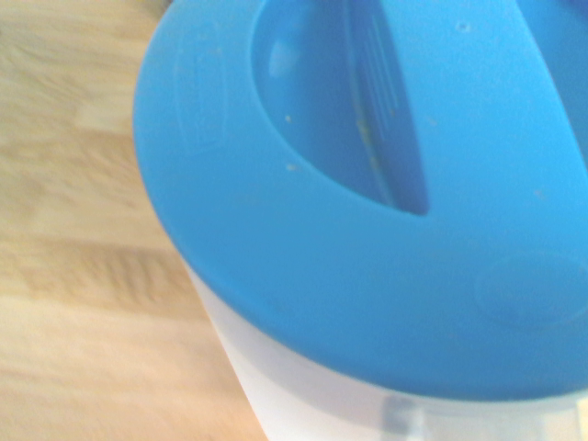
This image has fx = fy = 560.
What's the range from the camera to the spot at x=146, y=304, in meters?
0.389 meters

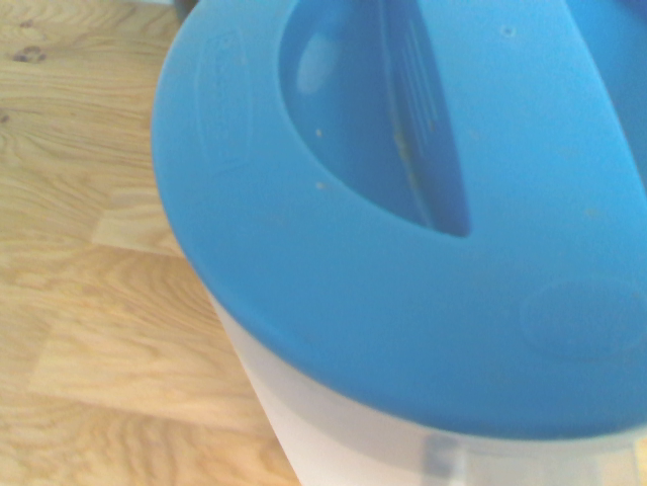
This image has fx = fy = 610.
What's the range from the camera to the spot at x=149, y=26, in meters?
0.515 meters

